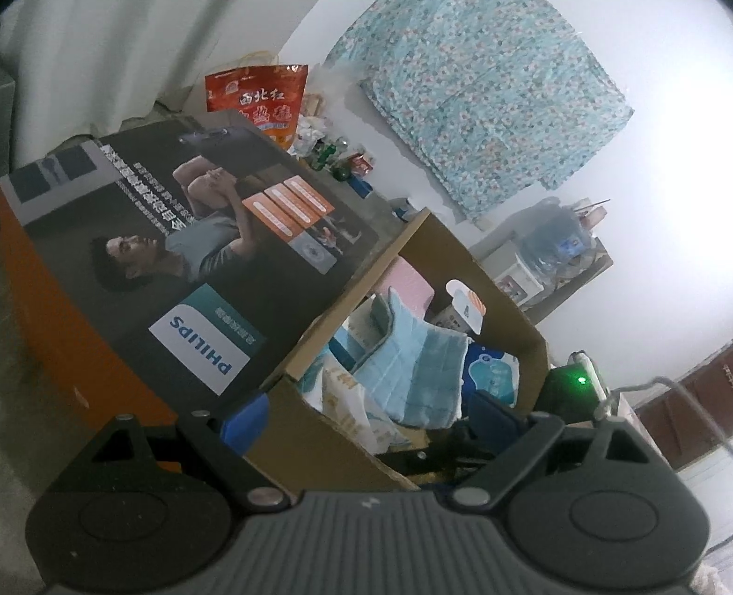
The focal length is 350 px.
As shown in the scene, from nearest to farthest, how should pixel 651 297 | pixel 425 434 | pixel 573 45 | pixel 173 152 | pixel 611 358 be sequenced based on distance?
pixel 425 434, pixel 173 152, pixel 573 45, pixel 651 297, pixel 611 358

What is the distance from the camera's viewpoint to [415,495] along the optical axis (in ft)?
0.194

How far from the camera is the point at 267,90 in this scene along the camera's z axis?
1.121m

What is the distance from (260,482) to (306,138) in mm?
1670

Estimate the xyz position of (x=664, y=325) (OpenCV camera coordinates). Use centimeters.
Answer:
(218.9, 17.8, 186.9)

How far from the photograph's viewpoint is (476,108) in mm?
1491

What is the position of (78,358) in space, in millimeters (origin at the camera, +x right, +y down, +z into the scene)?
(-307, 61, 275)

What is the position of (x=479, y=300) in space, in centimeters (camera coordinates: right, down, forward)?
(17.1, 0.4, 51.5)

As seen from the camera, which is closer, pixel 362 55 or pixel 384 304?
pixel 384 304

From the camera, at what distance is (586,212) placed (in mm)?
1523

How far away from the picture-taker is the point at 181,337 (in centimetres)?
31.6

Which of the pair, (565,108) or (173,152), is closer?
(173,152)

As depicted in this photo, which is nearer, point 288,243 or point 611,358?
point 288,243

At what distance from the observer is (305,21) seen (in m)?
0.967

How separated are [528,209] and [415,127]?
2.477ft

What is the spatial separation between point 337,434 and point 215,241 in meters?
0.331

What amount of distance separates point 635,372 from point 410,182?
2.291 m

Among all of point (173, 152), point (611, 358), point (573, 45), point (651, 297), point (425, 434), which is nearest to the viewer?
point (425, 434)

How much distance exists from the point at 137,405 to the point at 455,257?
0.446 m

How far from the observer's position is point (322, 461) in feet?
0.651

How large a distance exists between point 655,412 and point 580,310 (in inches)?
54.85

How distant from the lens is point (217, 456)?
0.071m

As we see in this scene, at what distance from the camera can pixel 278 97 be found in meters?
1.171
